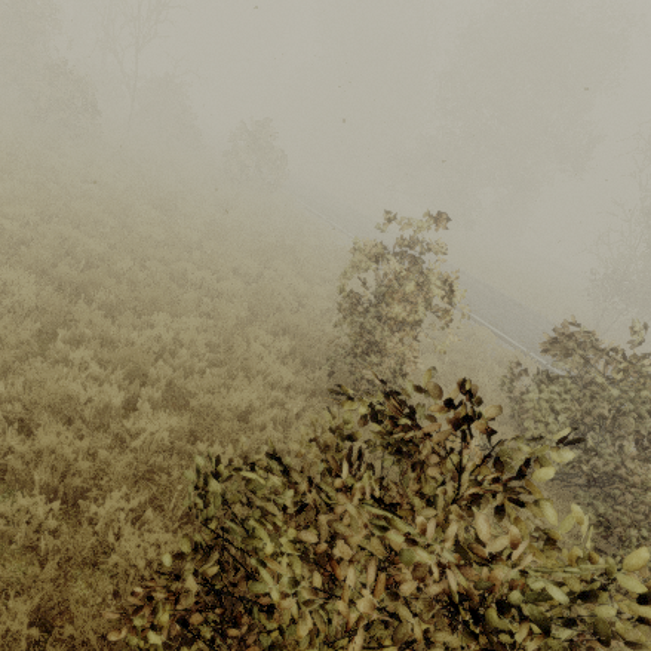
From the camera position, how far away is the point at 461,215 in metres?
33.9

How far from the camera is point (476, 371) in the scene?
11.3 metres

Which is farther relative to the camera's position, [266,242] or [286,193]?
[286,193]

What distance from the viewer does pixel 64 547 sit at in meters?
3.62

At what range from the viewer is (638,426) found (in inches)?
263

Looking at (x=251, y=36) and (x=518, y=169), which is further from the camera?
(x=251, y=36)

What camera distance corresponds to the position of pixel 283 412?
6613 millimetres

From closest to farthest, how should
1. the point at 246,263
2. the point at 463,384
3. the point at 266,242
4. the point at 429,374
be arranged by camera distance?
the point at 463,384, the point at 429,374, the point at 246,263, the point at 266,242

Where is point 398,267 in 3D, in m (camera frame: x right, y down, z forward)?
(0.97, -0.76, 6.64)

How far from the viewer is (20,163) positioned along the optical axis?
12217 millimetres

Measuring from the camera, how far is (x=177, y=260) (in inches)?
427

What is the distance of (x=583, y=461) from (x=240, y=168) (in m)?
20.7

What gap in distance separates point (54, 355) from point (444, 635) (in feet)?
19.4

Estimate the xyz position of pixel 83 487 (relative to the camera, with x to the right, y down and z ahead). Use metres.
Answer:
(-2.38, 1.59, 4.38)

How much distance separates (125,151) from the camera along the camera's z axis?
19.1 metres

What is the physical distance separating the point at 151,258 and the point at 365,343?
5.25 metres

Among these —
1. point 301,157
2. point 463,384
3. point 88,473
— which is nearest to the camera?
point 463,384

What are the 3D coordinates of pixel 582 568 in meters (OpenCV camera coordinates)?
(1.08, 1.03, 1.99)

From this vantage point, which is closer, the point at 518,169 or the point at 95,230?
the point at 95,230

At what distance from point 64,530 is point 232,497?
206 cm
